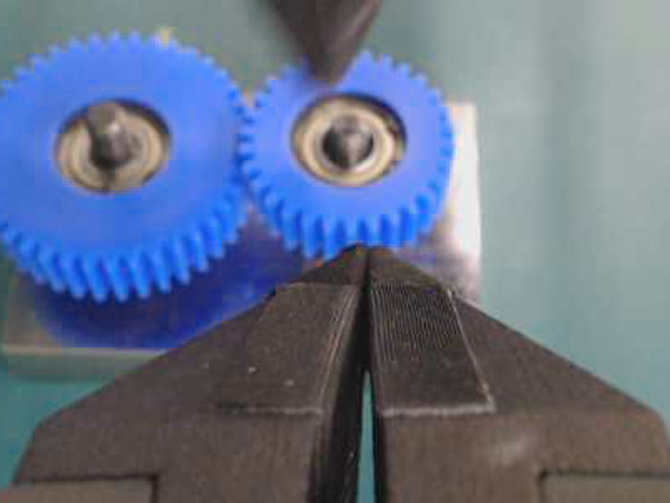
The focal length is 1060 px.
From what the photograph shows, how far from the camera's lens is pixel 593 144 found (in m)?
0.318

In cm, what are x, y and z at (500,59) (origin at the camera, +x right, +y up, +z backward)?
(5.2, 6.1, -33.3)

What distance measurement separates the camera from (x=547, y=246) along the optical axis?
0.981 feet

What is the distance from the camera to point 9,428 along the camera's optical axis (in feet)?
0.869

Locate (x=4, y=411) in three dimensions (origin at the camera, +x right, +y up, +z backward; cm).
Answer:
(-8.1, -4.0, -26.7)

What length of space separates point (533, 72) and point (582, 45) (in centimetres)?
2.0

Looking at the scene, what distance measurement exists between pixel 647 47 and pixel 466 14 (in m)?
0.059

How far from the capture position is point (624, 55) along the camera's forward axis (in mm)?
335

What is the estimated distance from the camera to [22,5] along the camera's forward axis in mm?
335

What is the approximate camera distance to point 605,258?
0.298m

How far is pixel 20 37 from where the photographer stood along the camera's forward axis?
32.8 cm

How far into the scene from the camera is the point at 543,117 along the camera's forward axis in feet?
1.056
